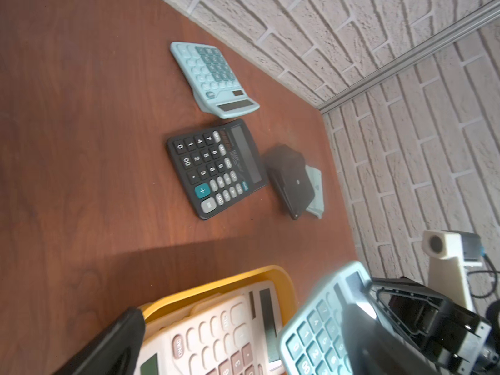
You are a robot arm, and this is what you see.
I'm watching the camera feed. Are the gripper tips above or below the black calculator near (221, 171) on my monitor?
below
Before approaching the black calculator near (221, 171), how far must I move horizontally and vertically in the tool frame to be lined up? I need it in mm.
36 millimetres to the left, 30 millimetres down
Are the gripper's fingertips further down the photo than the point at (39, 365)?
no
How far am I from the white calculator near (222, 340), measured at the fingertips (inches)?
roughly 5.7 inches
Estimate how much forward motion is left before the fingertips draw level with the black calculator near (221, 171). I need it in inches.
roughly 9.6 inches
